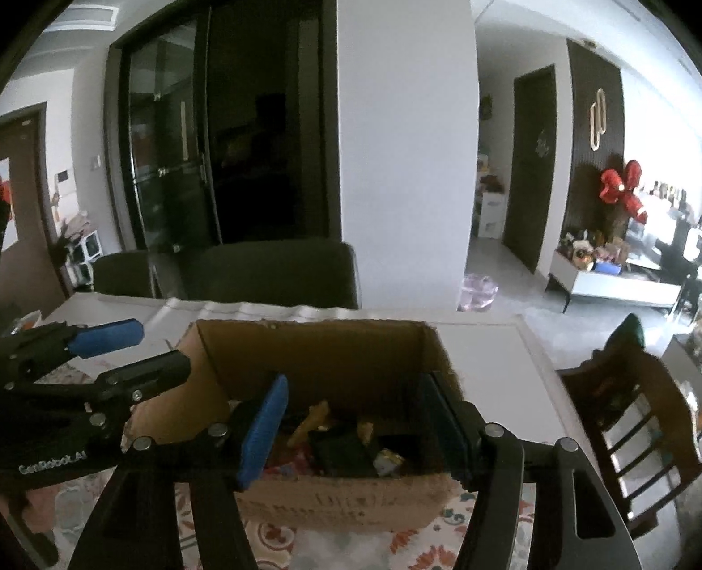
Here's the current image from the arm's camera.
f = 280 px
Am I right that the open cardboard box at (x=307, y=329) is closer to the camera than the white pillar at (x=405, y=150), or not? Yep
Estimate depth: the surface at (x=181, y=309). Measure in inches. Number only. 21.5
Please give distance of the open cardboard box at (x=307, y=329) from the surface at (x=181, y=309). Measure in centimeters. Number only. 46.2
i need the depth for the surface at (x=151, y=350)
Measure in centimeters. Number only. 42.1
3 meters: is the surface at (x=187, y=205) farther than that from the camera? Nope
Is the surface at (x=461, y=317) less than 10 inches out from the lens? Nope
